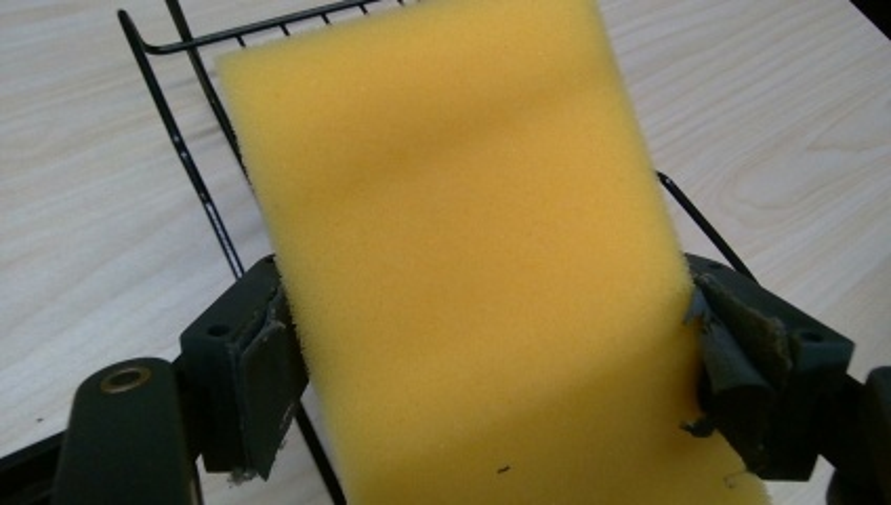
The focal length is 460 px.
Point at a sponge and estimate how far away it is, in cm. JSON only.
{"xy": [480, 259], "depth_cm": 7.7}
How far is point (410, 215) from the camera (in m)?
0.076
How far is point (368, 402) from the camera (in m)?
0.073
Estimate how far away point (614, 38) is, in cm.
26.5
